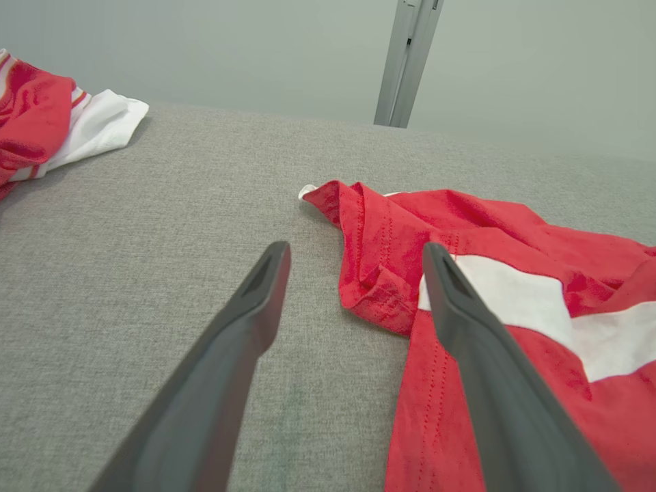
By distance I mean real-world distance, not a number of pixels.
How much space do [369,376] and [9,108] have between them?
12.03 inches

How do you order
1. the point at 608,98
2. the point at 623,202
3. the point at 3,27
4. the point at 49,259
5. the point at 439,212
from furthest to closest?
the point at 608,98, the point at 3,27, the point at 623,202, the point at 439,212, the point at 49,259

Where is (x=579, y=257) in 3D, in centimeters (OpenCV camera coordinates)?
(16.9, 0.8, 21.4)

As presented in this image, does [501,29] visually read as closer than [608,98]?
Yes

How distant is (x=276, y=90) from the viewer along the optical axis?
64.5cm

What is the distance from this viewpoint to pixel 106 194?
23.7 cm

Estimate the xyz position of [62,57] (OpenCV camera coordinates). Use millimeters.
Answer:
(-478, -339, 594)

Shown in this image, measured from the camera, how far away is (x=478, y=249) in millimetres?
183

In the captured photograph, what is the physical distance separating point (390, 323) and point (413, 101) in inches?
24.07

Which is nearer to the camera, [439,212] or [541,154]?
[439,212]

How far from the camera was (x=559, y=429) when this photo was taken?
5.4 cm

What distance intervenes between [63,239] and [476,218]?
0.876 ft

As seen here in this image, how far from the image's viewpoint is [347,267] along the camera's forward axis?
195 mm

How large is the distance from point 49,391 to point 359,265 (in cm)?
15.4

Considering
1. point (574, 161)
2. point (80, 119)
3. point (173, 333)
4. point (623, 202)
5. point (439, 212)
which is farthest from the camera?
point (574, 161)

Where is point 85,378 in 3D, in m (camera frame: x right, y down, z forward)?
(-0.107, 0.059, 0.152)

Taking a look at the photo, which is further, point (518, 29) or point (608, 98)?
point (608, 98)

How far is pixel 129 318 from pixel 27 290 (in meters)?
0.059

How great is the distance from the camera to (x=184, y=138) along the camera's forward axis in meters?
0.307

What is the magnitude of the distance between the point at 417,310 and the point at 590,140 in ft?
2.769

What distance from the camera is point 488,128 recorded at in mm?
707

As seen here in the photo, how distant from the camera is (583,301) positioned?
176 millimetres

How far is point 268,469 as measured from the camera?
137mm
